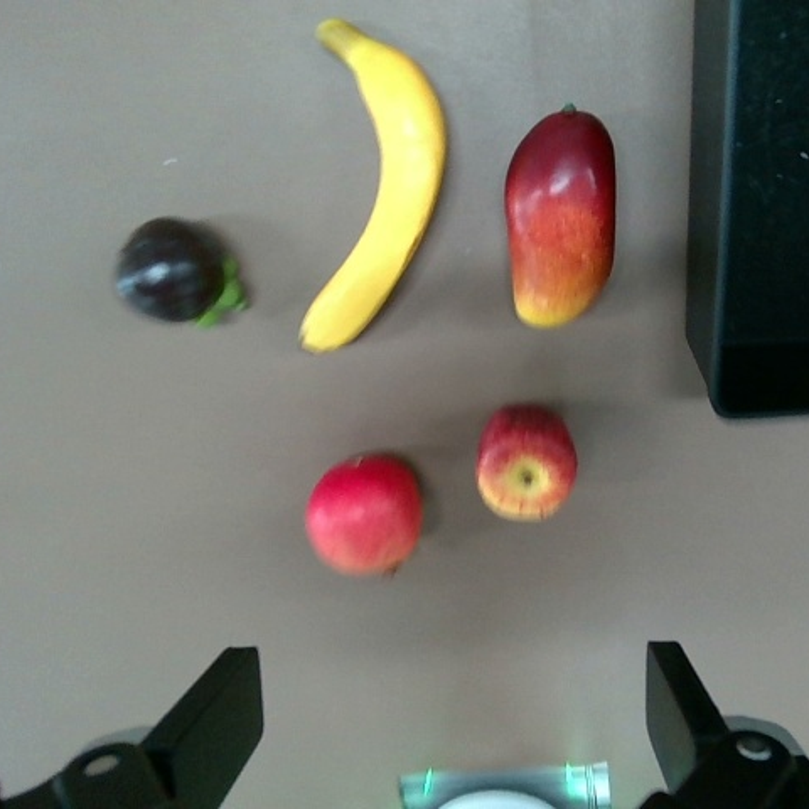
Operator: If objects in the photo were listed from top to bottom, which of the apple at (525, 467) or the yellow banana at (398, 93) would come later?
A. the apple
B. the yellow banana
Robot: A
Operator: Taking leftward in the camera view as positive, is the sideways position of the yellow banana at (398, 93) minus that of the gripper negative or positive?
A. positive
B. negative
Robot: A
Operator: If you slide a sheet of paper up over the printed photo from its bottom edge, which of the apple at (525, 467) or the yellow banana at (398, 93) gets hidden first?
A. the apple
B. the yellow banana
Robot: A
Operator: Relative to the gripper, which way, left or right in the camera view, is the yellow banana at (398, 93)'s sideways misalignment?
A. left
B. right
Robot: A
